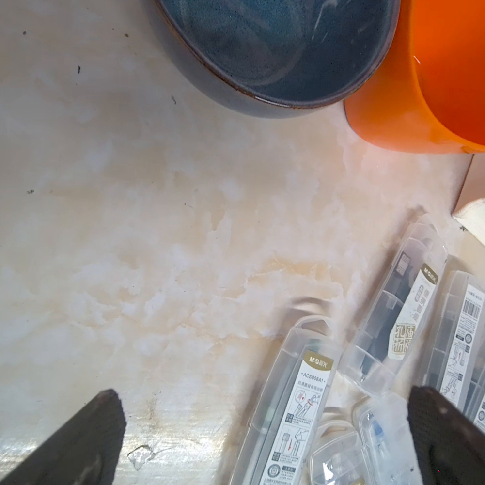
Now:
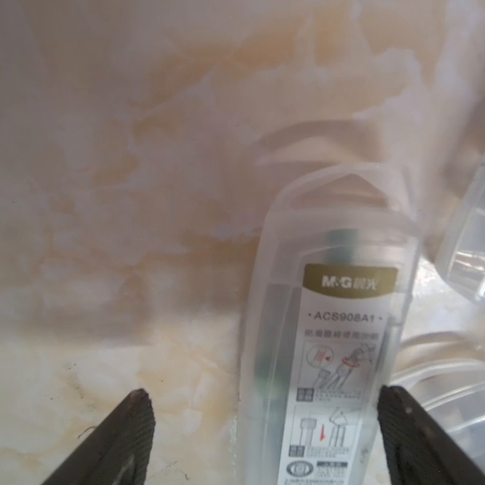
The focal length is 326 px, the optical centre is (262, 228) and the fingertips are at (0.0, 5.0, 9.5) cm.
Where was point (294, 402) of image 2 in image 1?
[284, 422]
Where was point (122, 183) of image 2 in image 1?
[234, 298]
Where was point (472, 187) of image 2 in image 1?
[354, 338]
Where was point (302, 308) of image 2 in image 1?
[300, 369]
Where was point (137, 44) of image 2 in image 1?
[262, 251]
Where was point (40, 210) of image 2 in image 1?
[194, 298]
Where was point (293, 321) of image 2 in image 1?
[295, 375]
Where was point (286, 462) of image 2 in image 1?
[269, 464]
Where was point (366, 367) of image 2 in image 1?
[315, 406]
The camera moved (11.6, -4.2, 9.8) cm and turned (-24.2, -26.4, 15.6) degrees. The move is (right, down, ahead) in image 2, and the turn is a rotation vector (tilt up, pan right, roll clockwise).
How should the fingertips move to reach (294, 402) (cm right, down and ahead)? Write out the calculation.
Same point in image 1: (284, 422)
Lens distortion: small
With the camera's turn undone = (284, 422) rotated by (24.2, 26.4, -15.6) degrees = (474, 249)
Shift in x = 474 − 294 = 180 px
Pixels from centre = 474 − 262 = 212 px
Depth = (focal length × move right − pixels from centre × move ahead) / shift = (326 × 11.6 − 212 × 9.8) / 180 = (3781.6 − 2077.6) / 180 = 1704 / 180 = 9.5 cm
Right of the camera ≈ 0.9 cm
Down from the camera ≈ 4.7 cm
Offset = (right, down, depth) − fingertips = (0.9, 4.7, 9.5) − (0.0, 5.0, 9.5) = (0.9, -0.3, 0.0) cm
Between the fingers? yes
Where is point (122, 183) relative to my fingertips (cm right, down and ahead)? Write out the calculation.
Same point in image 1: (234, 298)
Lens distortion: small
With the camera's turn undone = (234, 298) rotated by (24.2, 26.4, -15.6) degrees = (393, 140)
Shift in x = 393 − 122 = 271 px
Pixels from centre = 393 − 262 = 131 px
Depth = (focal length × move right − pixels from centre × move ahead) / shift = (326 × 11.6 − 131 × 9.8) / 271 = (3781.6 − 1283.8) / 271 = 2497.8 / 271 = 9.2 cm
Right of the camera = (x − centre x) × depth / focal length = (122 − 262) × 9.2 / 326 = -4.0 cm
Down from the camera = (y − centre y) × depth / focal length = (183 − 228) × 9.2 / 326 = -1.3 cm
Offset = (right, down, depth) − fingertips = (-4.0, -1.3, 9.2) − (0.0, 5.0, 9.5) = (-4.0, -6.3, -0.3) cm
Between the fingers? no
